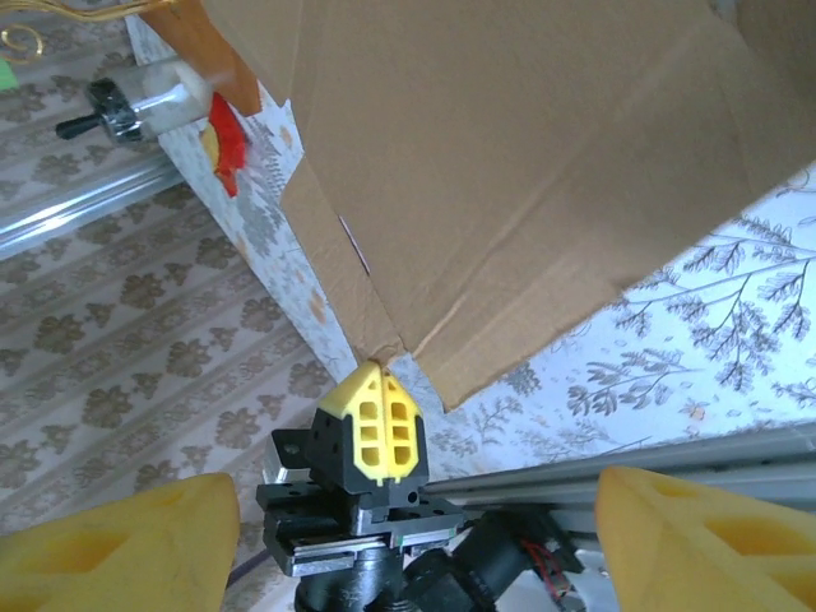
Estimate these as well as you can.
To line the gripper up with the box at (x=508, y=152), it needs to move 0.033 metres right.
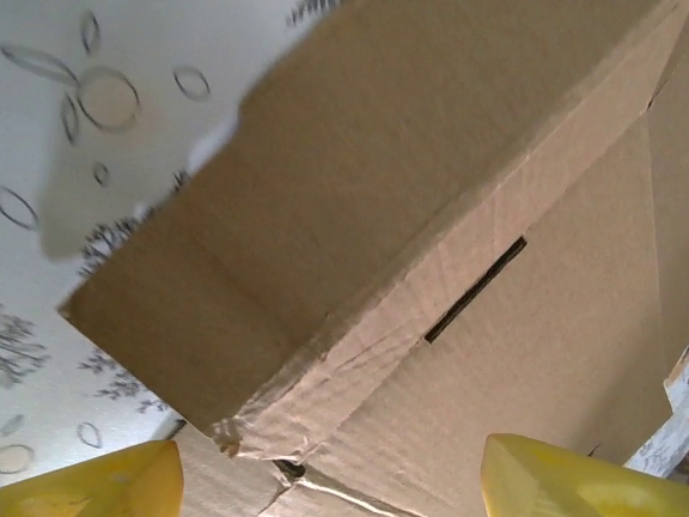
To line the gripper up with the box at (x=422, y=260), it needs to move 0.018 metres right.
